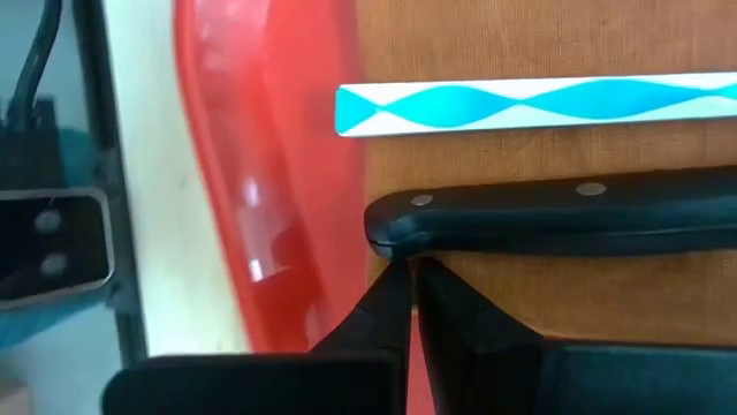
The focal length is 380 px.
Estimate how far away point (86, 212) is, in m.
0.164
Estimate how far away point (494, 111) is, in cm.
9.1
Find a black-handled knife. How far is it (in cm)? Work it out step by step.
Pixel: (553, 219)
Endpoints: (549, 181), (554, 255)
Size in pixels = √((554 - 549)² + (255 - 181)²) = 74 px
True size ≈ 1.7 cm
Distance = focal length × true size / size in pixels = 380 × 1.7 / 74 = 8.7 cm
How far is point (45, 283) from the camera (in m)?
0.152
